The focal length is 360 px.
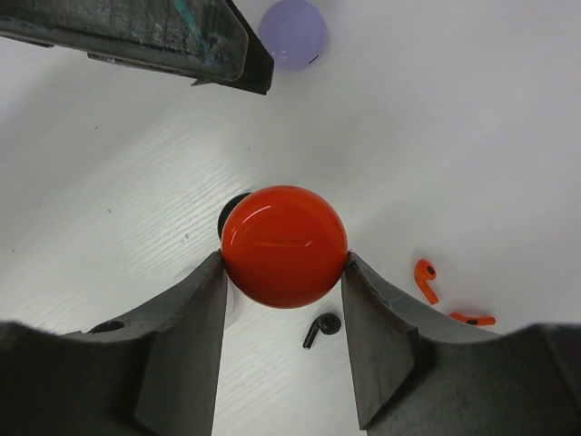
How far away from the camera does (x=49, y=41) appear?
0.09 m

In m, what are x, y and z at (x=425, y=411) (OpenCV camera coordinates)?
(0.024, 0.035, 0.063)

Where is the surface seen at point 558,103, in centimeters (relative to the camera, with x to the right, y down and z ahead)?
(18.3, -7.9, 23.9)

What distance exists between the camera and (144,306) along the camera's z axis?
3.54 inches

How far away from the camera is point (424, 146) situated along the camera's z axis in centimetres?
24.9

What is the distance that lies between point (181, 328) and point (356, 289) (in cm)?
5.7

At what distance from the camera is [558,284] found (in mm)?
234

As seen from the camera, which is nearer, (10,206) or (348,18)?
(348,18)

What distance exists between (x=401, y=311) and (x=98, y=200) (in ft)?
0.88

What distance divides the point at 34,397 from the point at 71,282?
0.943 feet

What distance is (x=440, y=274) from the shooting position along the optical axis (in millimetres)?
245

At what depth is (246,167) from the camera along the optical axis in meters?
0.27

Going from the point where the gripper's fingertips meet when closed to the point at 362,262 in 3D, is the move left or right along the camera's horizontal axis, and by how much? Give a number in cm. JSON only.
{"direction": "right", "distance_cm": 2.8}

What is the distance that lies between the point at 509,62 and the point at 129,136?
0.29m

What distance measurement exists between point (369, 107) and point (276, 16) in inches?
3.60

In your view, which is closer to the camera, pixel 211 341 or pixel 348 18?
pixel 211 341

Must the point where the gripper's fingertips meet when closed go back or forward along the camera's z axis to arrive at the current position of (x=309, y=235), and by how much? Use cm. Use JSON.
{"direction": "back", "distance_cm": 2.1}

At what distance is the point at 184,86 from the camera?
0.28 m

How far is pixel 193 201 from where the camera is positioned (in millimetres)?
270

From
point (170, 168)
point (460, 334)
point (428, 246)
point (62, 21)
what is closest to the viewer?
point (460, 334)

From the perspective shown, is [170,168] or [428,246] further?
[170,168]

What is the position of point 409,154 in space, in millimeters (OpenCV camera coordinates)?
(85, -46, 250)

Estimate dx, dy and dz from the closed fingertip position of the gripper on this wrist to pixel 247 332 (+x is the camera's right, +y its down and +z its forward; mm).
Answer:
(-30, 67, 111)

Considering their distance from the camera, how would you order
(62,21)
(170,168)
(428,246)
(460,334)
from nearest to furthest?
(460,334)
(62,21)
(428,246)
(170,168)

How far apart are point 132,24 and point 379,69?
20.6 cm

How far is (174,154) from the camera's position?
0.27 metres

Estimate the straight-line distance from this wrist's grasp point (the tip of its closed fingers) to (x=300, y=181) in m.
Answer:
0.12
